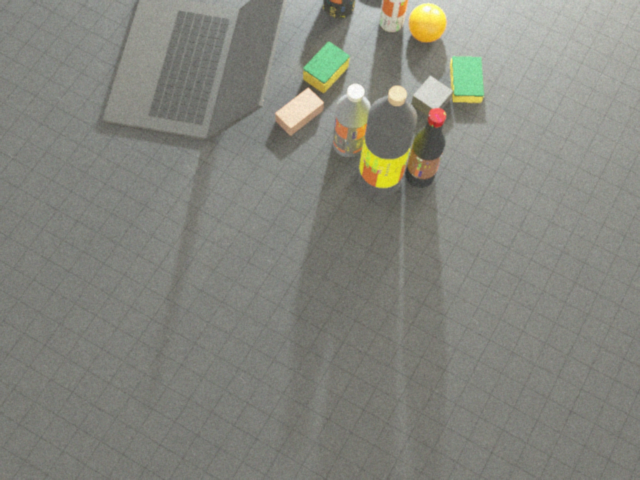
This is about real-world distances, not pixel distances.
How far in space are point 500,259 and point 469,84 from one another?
0.382 m

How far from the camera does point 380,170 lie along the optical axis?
1.800 metres

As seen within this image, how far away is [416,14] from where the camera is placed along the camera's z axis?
6.559ft

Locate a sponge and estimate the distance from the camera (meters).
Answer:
(326, 67), 1.968 meters

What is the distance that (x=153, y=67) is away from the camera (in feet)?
6.511

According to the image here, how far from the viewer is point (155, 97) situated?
6.415ft

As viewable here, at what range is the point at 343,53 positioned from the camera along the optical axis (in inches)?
78.08

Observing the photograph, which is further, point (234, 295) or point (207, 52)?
point (207, 52)

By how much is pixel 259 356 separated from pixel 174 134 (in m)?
0.494

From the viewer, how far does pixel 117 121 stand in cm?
193.1

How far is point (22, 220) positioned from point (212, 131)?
0.407 m

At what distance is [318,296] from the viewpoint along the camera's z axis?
71.31 inches

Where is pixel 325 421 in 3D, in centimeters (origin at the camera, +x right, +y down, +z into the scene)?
(1.0, 32.6, 171.7)

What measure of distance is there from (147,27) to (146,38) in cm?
2.8

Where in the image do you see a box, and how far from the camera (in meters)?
(431, 96), 1.955 meters

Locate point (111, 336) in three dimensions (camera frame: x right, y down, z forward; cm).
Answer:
(-38.4, 17.8, 176.4)

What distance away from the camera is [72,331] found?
5.791 ft

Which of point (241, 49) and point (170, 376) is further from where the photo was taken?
point (241, 49)

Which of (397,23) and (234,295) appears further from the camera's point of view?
(397,23)
